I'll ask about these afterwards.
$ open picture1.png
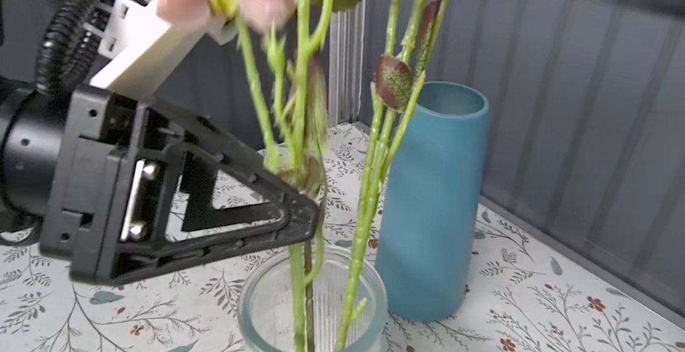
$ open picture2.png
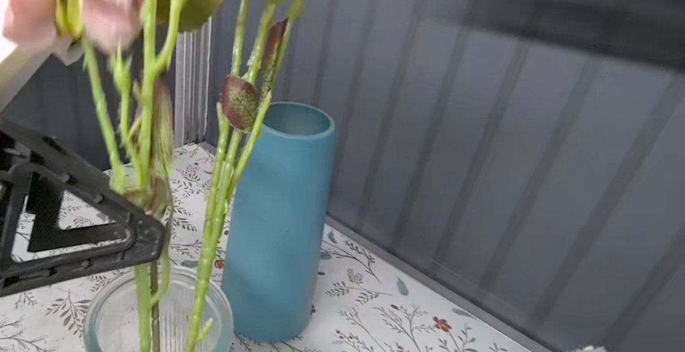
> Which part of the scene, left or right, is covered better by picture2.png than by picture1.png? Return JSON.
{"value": "right"}
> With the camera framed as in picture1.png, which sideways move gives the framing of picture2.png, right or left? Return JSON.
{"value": "right"}
